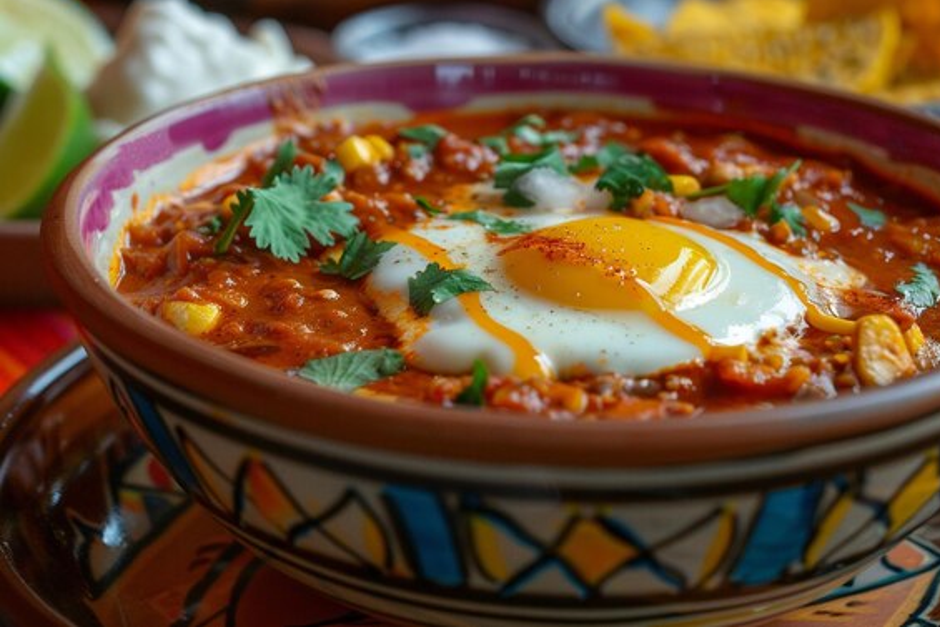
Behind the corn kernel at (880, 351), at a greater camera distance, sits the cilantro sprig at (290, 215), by 5.5 centimetres.
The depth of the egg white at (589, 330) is 37.0 centimetres.
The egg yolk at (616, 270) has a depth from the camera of 38.0 centimetres.
